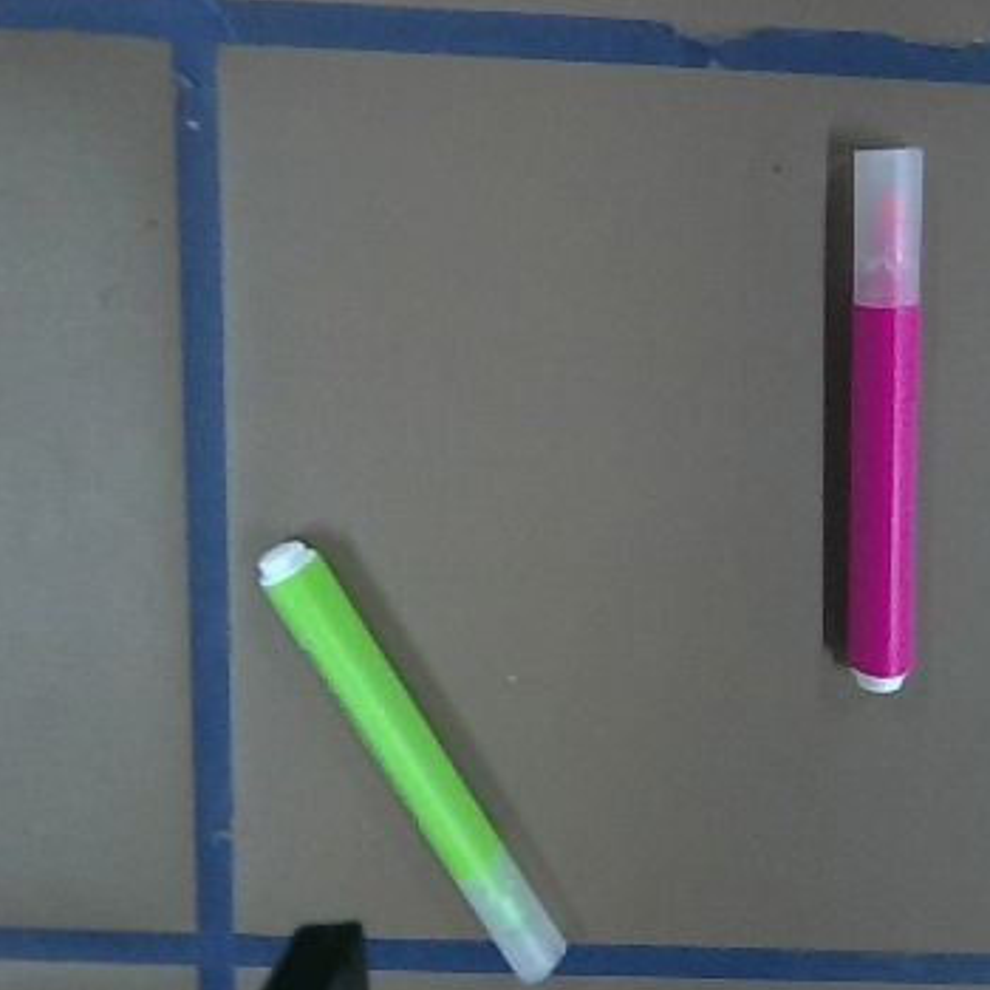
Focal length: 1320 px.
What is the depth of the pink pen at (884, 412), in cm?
33.7
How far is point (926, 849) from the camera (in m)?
0.37
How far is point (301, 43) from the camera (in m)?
0.31
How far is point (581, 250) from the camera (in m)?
0.32
